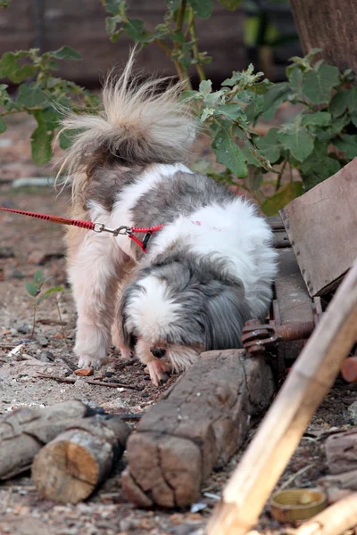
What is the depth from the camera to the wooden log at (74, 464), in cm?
256.2
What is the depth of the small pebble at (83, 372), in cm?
422.3
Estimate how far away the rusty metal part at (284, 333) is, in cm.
321.1
